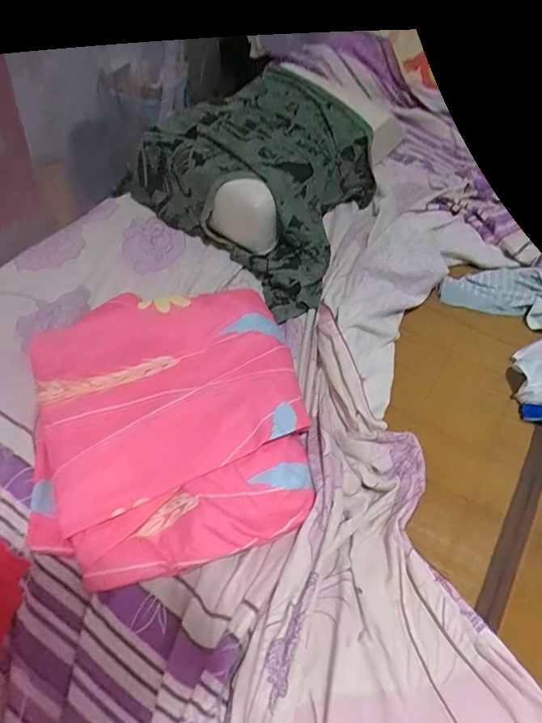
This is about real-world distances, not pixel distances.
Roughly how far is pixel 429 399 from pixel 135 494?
469 mm

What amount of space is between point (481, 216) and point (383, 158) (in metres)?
0.322

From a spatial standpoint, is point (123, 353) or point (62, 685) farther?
point (123, 353)

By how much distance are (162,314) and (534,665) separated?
65.6cm

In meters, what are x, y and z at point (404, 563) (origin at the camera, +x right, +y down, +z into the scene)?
(0.167, 0.252, 0.599)

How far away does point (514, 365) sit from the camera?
809 millimetres

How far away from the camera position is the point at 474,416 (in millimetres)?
760

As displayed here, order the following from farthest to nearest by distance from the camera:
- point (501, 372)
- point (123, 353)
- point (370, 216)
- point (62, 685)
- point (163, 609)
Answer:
point (370, 216) → point (501, 372) → point (123, 353) → point (163, 609) → point (62, 685)

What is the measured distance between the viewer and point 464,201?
3.403 feet

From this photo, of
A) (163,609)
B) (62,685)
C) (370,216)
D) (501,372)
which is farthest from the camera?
(370,216)

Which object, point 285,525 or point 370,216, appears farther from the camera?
point 370,216

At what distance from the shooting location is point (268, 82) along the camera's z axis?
1.070m

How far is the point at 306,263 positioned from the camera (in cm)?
89.0

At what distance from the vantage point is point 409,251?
34.40 inches

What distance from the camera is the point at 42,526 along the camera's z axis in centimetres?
57.7

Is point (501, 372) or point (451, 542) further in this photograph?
point (501, 372)

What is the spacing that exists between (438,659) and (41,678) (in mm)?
430

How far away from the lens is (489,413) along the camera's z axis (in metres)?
0.763

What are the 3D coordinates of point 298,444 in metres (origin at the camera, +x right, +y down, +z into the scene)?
(0.039, 0.116, 0.675)

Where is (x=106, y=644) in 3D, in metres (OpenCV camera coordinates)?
(-0.180, 0.309, 0.525)

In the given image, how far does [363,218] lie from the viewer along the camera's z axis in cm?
103.4

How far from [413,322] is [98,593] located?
0.645 m

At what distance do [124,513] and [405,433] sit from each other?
1.303ft
